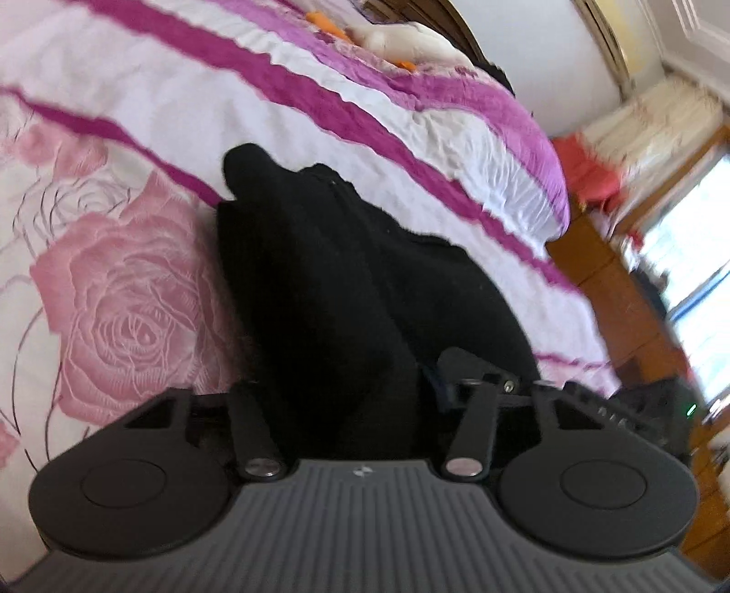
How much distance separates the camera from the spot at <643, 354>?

129.7 cm

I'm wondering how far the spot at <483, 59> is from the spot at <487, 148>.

144.9 cm

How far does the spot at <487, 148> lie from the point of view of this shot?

77.6 cm

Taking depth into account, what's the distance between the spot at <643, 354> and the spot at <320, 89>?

184.4 cm

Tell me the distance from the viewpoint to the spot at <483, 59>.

167.6 cm

